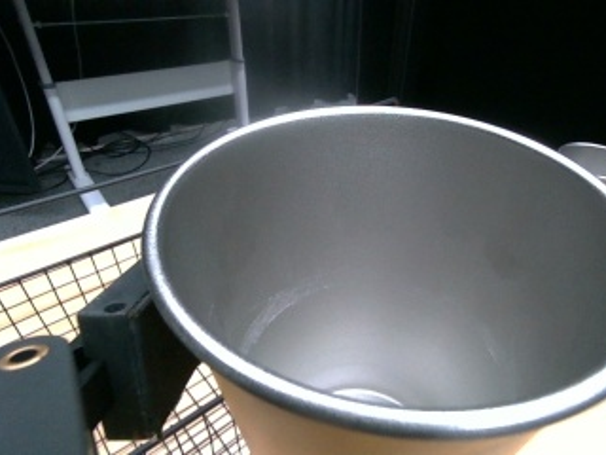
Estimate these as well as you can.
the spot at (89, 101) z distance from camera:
1.7 metres
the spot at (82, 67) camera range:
1.8 metres
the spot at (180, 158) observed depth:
1.9 metres
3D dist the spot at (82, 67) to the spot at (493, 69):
1.7 metres
